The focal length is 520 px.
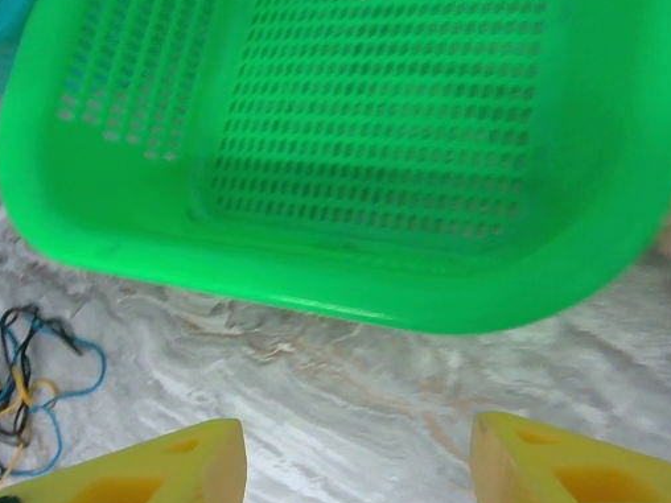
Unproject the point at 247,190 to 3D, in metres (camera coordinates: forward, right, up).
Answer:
(0.288, -0.049, 0.034)

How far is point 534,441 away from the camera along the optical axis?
79 millimetres

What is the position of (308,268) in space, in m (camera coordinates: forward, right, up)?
(0.164, -0.009, -0.005)

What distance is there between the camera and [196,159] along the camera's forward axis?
11.78 inches

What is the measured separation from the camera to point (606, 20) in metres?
0.182

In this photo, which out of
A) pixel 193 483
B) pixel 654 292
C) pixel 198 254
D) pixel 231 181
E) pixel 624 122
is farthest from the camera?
pixel 231 181

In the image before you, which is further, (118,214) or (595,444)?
(118,214)

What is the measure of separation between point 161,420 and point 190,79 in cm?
19.1

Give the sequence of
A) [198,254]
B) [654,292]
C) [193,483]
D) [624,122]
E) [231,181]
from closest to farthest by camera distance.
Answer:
[193,483] < [624,122] < [198,254] < [654,292] < [231,181]

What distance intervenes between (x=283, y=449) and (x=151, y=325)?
106 mm

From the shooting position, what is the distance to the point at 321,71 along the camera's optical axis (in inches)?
11.42

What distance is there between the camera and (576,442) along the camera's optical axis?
0.076m

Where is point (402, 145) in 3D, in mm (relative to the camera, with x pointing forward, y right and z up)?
(261, 34, 54)

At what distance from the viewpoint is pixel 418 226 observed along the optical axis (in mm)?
249

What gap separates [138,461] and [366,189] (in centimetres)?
20.3

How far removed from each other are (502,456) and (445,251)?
0.560 ft

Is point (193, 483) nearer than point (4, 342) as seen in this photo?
Yes

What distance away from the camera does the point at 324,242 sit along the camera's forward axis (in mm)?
264

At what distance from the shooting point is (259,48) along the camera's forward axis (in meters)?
0.306

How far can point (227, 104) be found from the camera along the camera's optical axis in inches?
12.00

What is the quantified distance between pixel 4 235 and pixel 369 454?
0.946 feet

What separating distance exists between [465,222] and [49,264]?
0.263m

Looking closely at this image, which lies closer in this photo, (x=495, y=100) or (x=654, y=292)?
(x=654, y=292)
